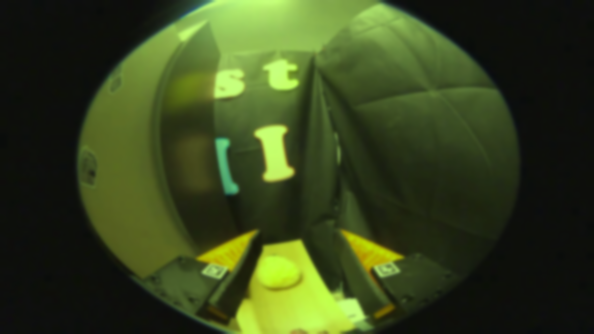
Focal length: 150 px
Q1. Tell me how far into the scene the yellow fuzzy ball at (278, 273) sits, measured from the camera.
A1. 40.0 cm

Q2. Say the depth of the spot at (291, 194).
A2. 77.5 cm

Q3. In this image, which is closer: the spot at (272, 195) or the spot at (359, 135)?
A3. the spot at (359, 135)

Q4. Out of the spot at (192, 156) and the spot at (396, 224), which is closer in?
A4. the spot at (192, 156)

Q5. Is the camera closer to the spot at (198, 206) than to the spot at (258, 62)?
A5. yes

